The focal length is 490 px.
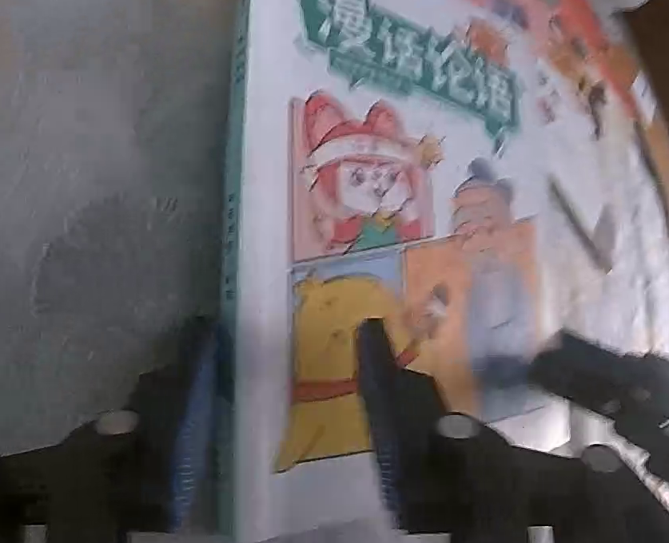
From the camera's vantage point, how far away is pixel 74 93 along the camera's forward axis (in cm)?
12.1

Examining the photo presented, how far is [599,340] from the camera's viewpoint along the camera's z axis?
0.27 meters

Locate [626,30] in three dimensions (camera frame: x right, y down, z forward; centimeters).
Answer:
(45.2, -34.0, 57.8)

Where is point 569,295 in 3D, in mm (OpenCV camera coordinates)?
(129, 16, 248)

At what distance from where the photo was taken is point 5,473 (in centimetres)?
6.9

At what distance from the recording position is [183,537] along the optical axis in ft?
0.39

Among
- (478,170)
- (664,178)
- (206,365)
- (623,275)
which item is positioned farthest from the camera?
(664,178)

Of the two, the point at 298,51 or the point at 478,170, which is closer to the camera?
the point at 298,51

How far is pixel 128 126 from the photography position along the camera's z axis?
13.0 cm

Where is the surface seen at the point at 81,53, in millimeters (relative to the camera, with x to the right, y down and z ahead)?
(-76, -65, 123)

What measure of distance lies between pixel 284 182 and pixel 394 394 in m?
0.07

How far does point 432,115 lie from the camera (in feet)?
0.62

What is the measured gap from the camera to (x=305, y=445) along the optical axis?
0.437 ft

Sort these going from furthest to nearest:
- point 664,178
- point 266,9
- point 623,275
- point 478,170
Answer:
point 664,178 → point 623,275 → point 478,170 → point 266,9

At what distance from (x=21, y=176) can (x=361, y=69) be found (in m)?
0.12

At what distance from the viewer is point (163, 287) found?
5.10 inches

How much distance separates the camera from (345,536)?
0.491 feet

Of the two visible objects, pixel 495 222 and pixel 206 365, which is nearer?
pixel 206 365

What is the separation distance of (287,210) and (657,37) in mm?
742

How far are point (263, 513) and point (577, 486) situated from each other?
0.08 m

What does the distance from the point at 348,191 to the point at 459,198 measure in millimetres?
58

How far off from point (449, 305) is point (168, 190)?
0.11 meters

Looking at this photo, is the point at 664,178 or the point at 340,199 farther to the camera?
the point at 664,178
